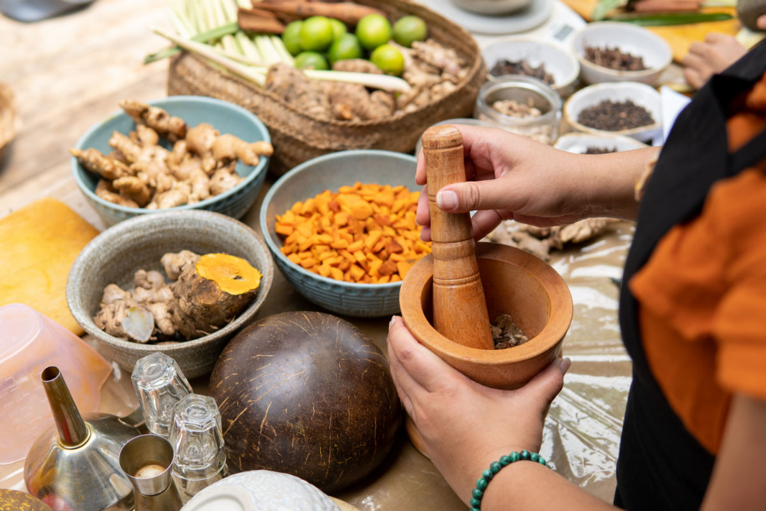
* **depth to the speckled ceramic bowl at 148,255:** 72 centimeters.
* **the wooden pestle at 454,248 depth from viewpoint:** 54 centimeters.
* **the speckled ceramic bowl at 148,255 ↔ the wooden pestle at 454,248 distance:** 32 centimeters.
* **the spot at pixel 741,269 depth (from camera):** 33 centimeters.
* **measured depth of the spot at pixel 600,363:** 69 centimeters.
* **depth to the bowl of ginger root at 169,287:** 68 centimeters.
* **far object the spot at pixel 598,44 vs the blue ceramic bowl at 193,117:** The spot at pixel 598,44.
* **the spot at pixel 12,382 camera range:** 58 centimeters.
